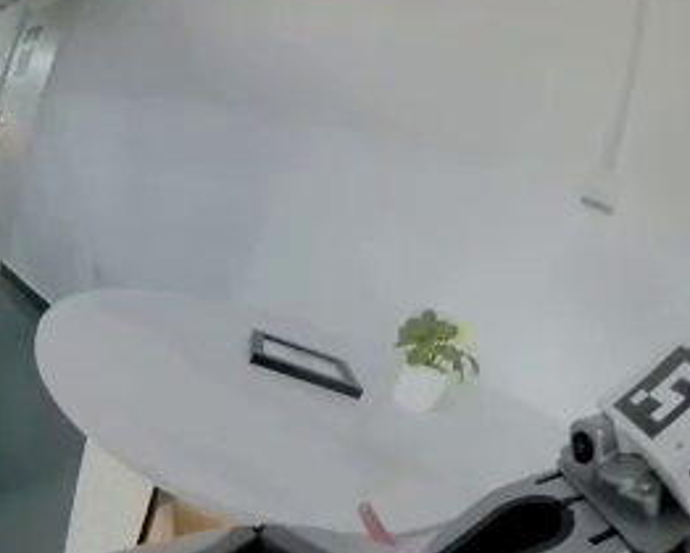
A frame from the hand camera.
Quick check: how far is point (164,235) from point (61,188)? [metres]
1.03 m
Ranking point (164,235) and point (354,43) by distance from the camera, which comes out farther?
point (164,235)
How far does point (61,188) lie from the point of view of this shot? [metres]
1.99 m
